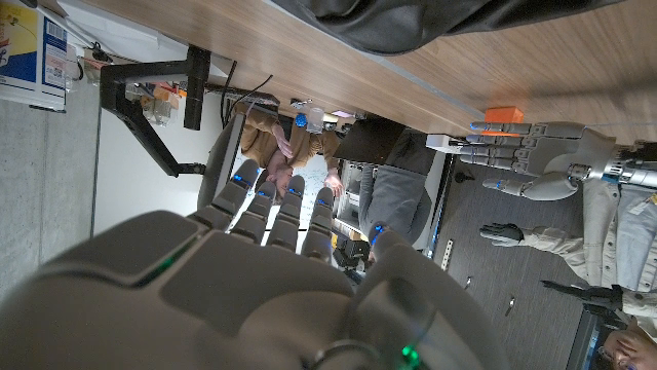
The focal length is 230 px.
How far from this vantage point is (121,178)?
1.73m

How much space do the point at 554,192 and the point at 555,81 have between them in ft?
0.53

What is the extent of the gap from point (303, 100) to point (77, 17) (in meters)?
0.63

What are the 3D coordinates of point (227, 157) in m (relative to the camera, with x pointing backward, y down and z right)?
(-0.594, -0.079, -0.252)

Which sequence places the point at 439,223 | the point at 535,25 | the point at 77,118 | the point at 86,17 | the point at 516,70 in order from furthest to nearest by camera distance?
1. the point at 439,223
2. the point at 77,118
3. the point at 86,17
4. the point at 516,70
5. the point at 535,25

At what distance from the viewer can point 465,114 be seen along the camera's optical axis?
58.1 centimetres

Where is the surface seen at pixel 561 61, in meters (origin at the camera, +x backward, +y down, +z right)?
(-0.297, -0.156, 0.310)

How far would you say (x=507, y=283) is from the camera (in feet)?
5.52

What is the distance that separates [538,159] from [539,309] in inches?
67.71

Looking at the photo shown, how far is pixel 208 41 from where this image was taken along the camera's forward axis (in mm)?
435

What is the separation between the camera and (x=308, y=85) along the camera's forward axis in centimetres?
58.5

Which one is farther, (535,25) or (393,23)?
(535,25)

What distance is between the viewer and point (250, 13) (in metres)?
0.32

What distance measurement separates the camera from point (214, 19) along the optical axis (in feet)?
1.17

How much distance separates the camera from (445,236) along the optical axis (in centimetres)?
214.4

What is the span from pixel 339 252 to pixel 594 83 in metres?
2.57

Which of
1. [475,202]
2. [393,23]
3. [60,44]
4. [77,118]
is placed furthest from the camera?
[475,202]

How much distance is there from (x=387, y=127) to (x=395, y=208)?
968 millimetres

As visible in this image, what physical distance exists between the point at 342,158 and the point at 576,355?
178.9 centimetres

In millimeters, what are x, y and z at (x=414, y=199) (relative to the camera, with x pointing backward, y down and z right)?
(-1750, 66, 696)

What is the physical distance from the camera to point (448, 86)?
43.9cm

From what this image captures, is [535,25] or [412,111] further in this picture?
[412,111]

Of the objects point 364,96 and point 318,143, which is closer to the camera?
point 364,96
